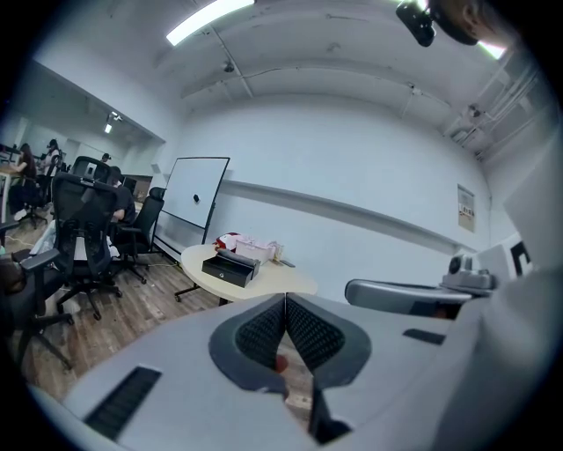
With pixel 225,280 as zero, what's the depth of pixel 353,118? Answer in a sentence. The distance from the camera to pixel 353,118 minus the distance to pixel 225,280 comes out to 0.67 m.
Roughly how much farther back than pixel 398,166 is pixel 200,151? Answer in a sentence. Relative to pixel 398,166, pixel 200,151 is further back by 0.75 m.
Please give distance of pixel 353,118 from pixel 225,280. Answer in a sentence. Taking depth into account, pixel 353,118 and pixel 225,280 are 2.04 m apart.
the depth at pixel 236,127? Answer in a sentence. Pixel 236,127 has a depth from the camera of 1.67 m.
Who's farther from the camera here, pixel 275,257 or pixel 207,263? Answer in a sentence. Comparing pixel 207,263 and pixel 275,257, the more distant object is pixel 275,257.
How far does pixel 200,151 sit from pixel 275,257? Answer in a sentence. The distance separating pixel 275,257 and pixel 200,151 is roughly 2.09 m.
